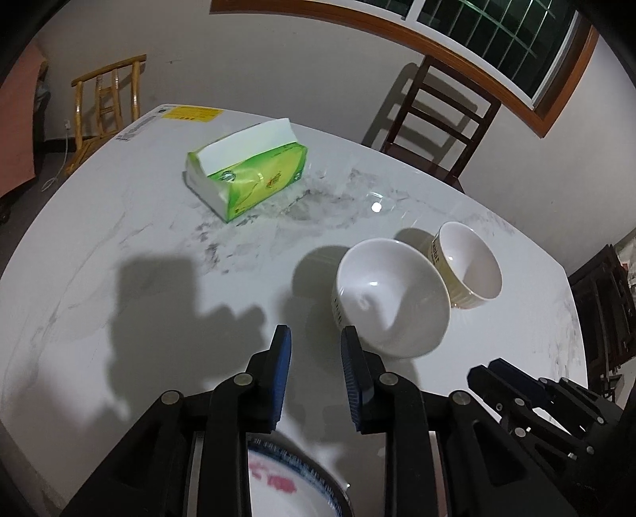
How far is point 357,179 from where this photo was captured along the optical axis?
0.377 m

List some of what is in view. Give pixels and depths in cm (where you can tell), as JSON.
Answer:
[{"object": "green tissue box", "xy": [247, 175], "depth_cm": 24.5}, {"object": "table", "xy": [119, 239], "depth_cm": 22.2}, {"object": "bamboo chair", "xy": [117, 99]}]

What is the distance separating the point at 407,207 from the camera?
37.3 cm

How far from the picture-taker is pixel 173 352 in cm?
18.4

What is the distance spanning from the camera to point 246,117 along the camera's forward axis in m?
0.421

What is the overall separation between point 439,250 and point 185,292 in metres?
0.272

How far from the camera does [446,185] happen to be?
46.4 centimetres

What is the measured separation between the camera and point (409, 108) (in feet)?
2.304

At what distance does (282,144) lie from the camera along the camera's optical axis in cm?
27.1

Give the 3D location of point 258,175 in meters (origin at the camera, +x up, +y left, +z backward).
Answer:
(0.106, 0.065, -0.253)

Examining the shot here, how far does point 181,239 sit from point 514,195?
57.59 inches

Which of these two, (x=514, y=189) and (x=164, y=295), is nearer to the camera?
(x=164, y=295)

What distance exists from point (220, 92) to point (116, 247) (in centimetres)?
97.9

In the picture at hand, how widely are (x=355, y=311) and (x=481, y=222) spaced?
389 mm

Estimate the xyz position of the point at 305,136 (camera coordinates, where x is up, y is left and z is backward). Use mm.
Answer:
(256, 21, -418)

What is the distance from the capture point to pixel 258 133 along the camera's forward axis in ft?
0.821

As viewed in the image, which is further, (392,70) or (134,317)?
(392,70)
